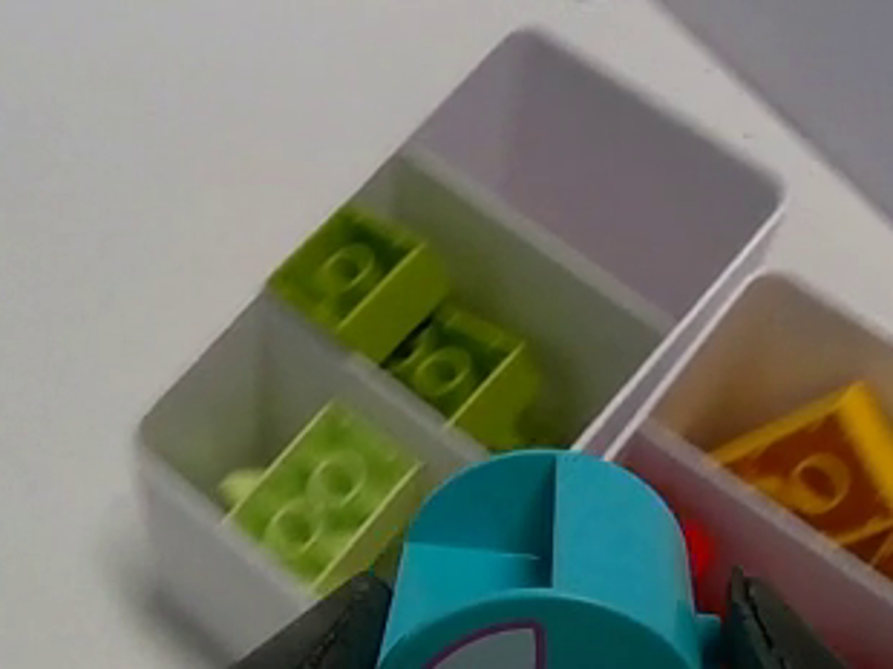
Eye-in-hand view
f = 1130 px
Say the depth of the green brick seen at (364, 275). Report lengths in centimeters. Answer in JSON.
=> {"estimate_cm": 28.5}
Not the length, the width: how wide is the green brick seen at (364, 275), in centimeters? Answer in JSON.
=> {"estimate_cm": 3.7}
